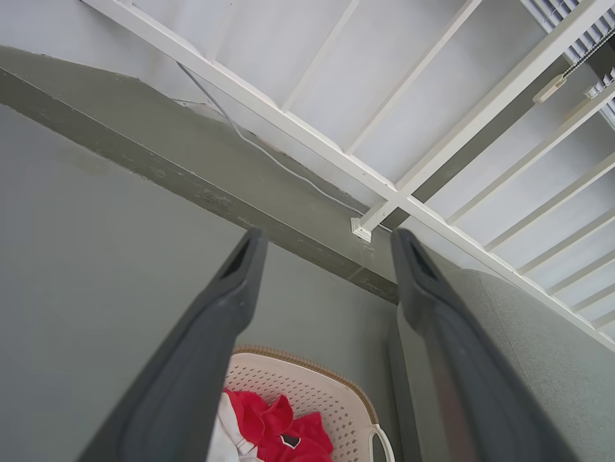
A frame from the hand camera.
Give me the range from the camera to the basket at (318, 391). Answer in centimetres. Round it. 53 centimetres
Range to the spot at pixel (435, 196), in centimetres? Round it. 109 centimetres
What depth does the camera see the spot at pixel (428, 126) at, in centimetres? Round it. 99 centimetres
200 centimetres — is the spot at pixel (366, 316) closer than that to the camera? yes
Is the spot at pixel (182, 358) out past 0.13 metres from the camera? no
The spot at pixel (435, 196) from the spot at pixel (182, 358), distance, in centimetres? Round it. 114 centimetres
